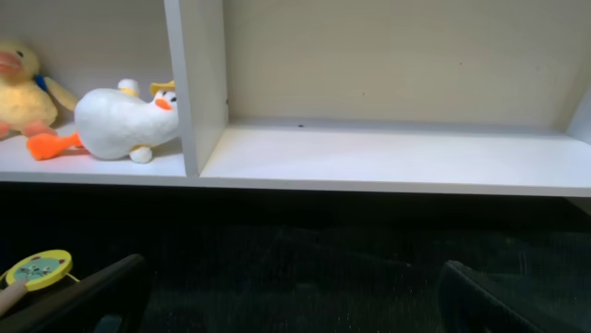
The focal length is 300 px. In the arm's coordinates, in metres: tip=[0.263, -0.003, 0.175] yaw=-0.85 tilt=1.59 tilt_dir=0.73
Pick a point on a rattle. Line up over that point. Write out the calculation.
Rattle: at (38, 269)
Where the gripper would land: below the image
Error right in the image ≈ -0.247 m
Error up in the image ≈ 0.131 m
Image right, in the arm's axes = (cos(yaw), sin(yaw)) = (cos(-0.85), sin(-0.85)) = (0.660, -0.751)
Image up, in the arm's axes = (-sin(yaw), cos(yaw)) = (0.751, 0.660)
Move = error right × image right + error up × image up = -0.247 × (0.660, -0.751) + 0.131 × (0.751, 0.660) = (-0.065, 0.272) m
Goal = tip + move = (0.263, -0.003) + (-0.065, 0.272) = (0.198, 0.269) m
Length of the move = √((-0.065)² + 0.272²) = 0.280 m
Lined up already (within 0.02 m)? 0.280 ≥ 0.02, so no
